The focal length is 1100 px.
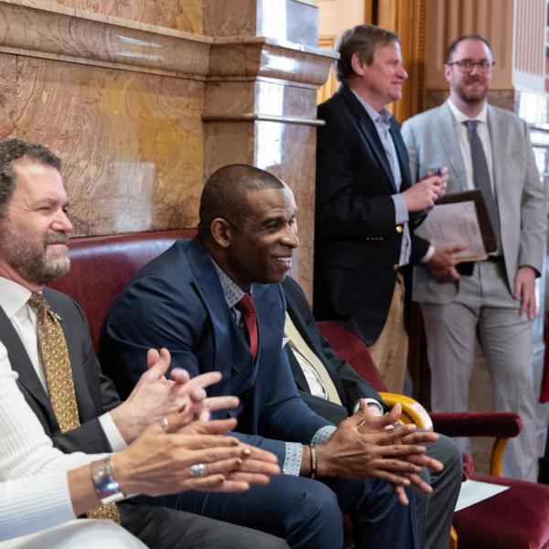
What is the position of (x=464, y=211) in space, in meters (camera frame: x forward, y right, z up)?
(4.60, 0.79, 0.26)

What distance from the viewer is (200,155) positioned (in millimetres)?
3658

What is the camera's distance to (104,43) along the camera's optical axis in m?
3.15

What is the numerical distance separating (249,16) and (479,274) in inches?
66.8

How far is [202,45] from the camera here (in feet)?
11.7

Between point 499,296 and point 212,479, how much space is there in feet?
10.1

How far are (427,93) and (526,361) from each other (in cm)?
144

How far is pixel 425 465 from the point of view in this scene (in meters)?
2.53

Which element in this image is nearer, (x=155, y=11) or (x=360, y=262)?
(x=155, y=11)

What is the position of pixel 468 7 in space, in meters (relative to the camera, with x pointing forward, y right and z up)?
(5.29, 0.93, 1.28)

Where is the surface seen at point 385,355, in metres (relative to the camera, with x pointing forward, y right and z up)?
(4.48, 0.45, -0.33)

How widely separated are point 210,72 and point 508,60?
208 centimetres

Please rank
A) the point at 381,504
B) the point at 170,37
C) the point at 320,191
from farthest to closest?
the point at 320,191
the point at 170,37
the point at 381,504

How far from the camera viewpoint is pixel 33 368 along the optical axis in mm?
2240

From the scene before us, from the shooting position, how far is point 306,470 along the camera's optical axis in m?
2.63

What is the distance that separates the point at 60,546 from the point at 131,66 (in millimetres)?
1744

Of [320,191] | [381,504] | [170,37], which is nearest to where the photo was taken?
[381,504]

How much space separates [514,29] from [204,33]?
2.13 metres

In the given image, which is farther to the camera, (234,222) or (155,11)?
(155,11)

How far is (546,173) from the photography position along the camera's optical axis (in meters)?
5.58

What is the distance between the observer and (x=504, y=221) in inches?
185

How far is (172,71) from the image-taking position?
11.4ft

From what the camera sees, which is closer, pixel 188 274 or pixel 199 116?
pixel 188 274
